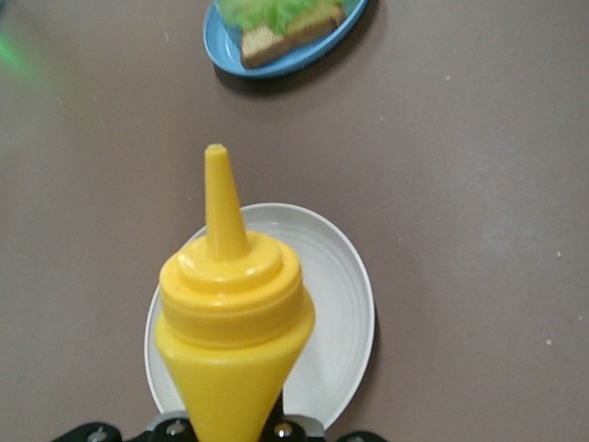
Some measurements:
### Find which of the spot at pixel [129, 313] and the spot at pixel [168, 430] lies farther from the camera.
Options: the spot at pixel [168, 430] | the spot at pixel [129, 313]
the spot at pixel [129, 313]

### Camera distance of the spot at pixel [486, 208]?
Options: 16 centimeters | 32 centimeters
32 centimeters

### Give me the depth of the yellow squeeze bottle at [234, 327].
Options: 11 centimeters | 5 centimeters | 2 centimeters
11 centimeters

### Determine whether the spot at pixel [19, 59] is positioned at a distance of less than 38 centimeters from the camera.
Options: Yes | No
No

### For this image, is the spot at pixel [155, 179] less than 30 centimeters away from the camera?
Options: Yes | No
No

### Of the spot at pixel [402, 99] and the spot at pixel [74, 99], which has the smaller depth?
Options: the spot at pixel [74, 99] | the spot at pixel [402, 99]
the spot at pixel [402, 99]

